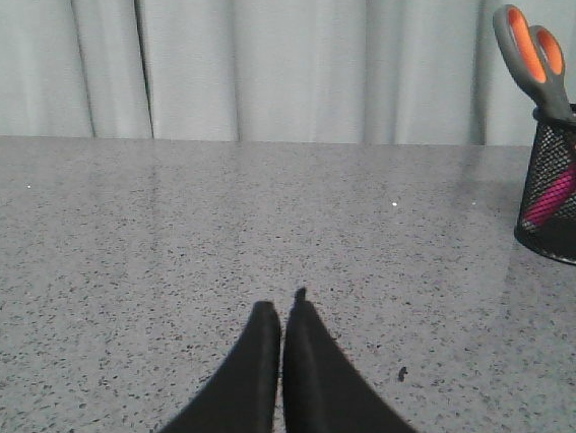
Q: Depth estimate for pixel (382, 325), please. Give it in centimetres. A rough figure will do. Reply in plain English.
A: The distance from the camera to pixel (382, 325) is 28 cm.
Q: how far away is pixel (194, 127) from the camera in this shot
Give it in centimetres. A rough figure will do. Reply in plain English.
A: Seen from the camera, pixel (194, 127) lies at a depth of 61 cm.
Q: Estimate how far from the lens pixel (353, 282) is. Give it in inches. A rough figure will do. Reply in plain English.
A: Pixel (353, 282) is at a depth of 13 in.
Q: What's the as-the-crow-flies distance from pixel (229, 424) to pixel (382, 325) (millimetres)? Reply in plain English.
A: The estimated distance from pixel (382, 325) to pixel (229, 424) is 222 mm.
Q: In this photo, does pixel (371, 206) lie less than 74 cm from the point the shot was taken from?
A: Yes
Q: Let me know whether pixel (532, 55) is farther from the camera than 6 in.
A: Yes
